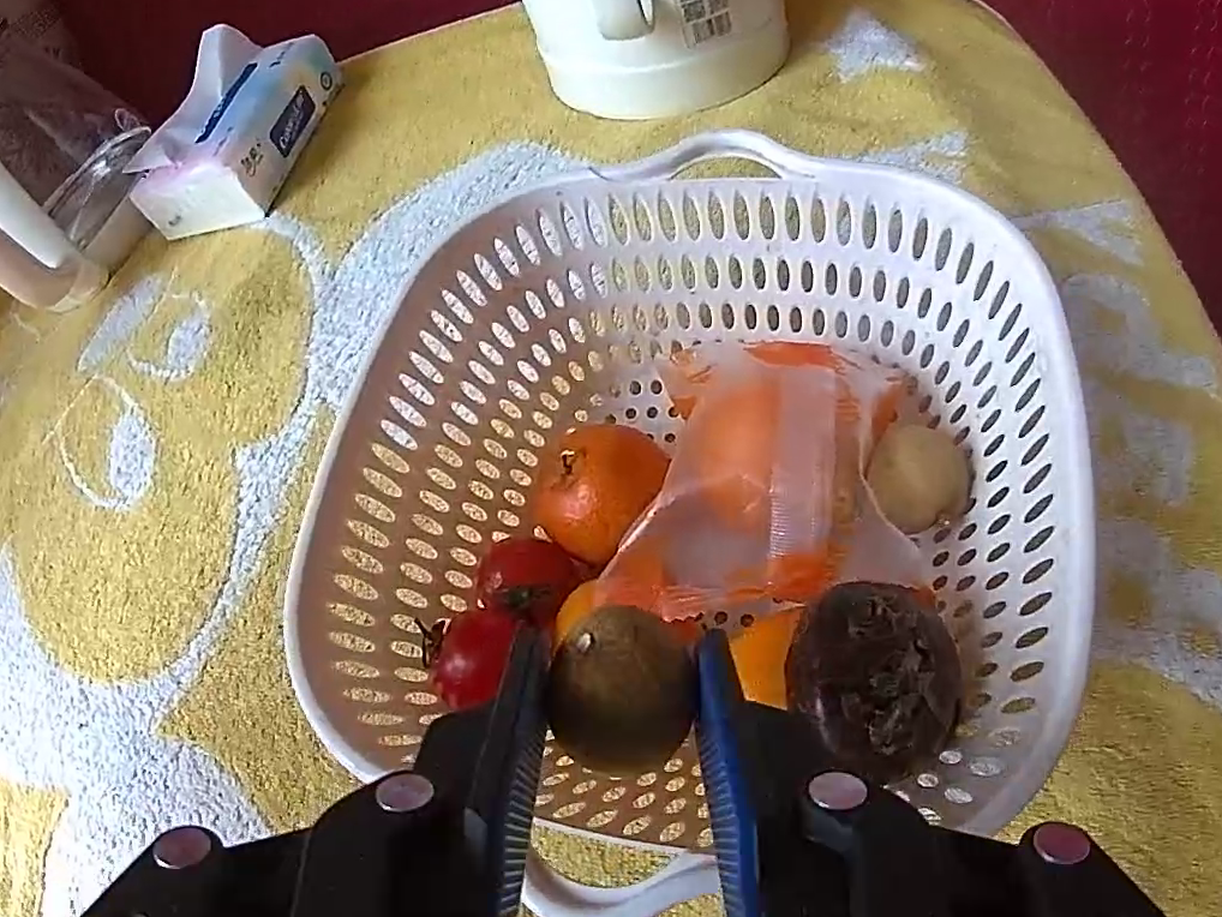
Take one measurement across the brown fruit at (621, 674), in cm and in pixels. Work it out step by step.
True span ≈ 2.8 cm
Opposite edges: (620, 776), (622, 606)
Span in pixels = √((622 - 620)² + (776 - 606)²) = 170 px
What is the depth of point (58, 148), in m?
0.350
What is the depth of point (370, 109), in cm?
38.4
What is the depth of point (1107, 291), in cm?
21.7
